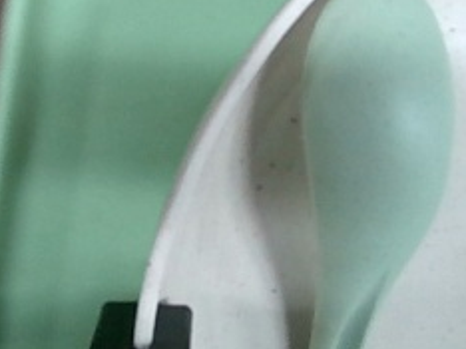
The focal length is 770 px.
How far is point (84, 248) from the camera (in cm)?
19.2
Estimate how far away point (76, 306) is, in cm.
19.2
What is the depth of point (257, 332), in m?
0.162
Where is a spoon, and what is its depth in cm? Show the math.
Pixel: (375, 70)
Opposite edges: (311, 192), (441, 192)
Size in the image = 441 − 311 = 130 px
Real size ≈ 2.5 cm
Distance = focal length × real size ÷ size in the image = 770 × 2.5 ÷ 130 = 14.8 cm
